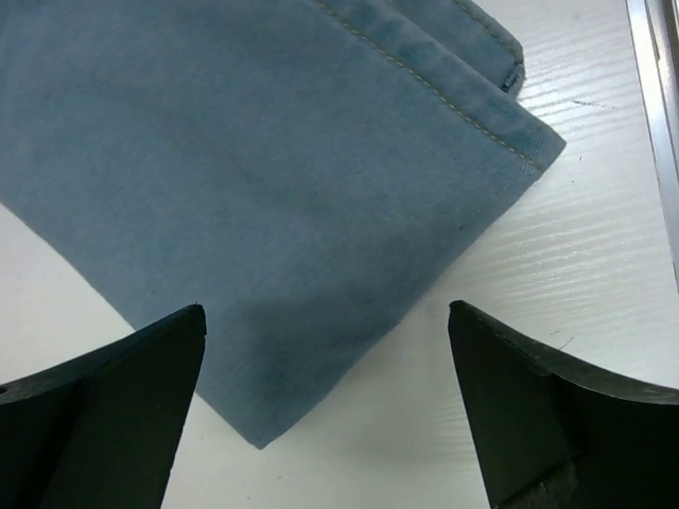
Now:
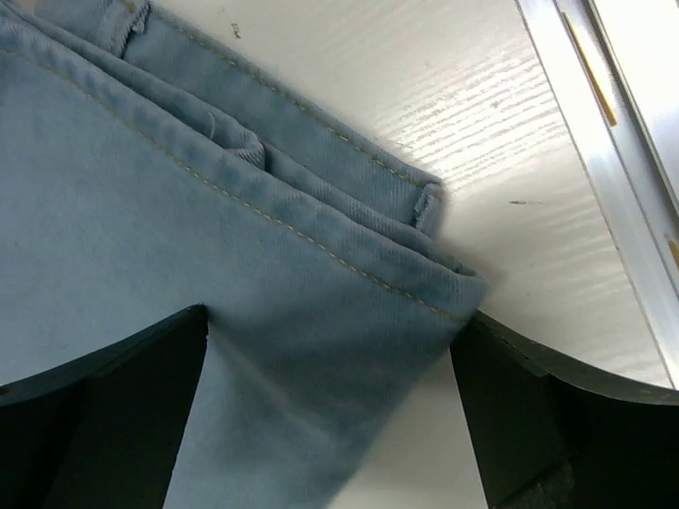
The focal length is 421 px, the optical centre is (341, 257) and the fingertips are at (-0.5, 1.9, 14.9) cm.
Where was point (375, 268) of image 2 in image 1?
[480, 114]
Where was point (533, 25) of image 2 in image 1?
out of view
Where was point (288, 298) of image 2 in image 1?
[391, 138]
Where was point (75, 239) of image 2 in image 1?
[165, 71]
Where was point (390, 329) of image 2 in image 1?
[480, 169]
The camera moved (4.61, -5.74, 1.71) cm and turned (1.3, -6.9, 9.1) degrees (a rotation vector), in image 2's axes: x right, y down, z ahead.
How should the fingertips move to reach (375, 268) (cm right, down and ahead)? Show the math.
Match in image 1: (480, 114)
Lens distortion: small
With the camera's turn undone = (480, 114) rotated by (-1.3, 6.9, -9.1) degrees = (512, 93)
Parallax in y = 93 − 268 = -175 px
Pixels from centre = 93 − 257 = -164 px
Depth = (focal length × move down − pixels from centre × move ahead) ÷ parallax = (421 × (-5.74) − (-164) × 1.71) ÷ (-175) = (-2416.54 − (-280.44)) ÷ (-175) = -2136.1 ÷ (-175) = 12.2 cm
Right of the camera = (x − centre x) × depth ÷ focal length = (375 − 341) × 12.2 ÷ 421 = 1.0 cm
Down from the camera = (y − centre y) × depth ÷ focal length = (268 − 257) × 12.2 ÷ 421 = 0.3 cm
Offset = (right, down, depth) − fingertips = (1.0, 0.3, 12.2) − (-0.5, 1.9, 14.9) = (1.5, -1.6, -2.7) cm
Between the fingers? no
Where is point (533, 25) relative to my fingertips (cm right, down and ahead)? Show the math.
Match in image 1: out of view, so can't triangulate
Estimated depth ≈ 13.3 cm
Right of the camera = (x − centre x) × depth ÷ focal length = (533 − 341) × 13.3 ÷ 421 = 6.1 cm
Down from the camera = (y − centre y) × depth ÷ focal length = (25 − 257) × 13.3 ÷ 421 = -7.3 cm
Offset = (right, down, depth) − fingertips = (6.1, -7.3, 13.3) − (-0.5, 1.9, 14.9) = (6.6, -9.2, -1.6) cm
Between the fingers? no
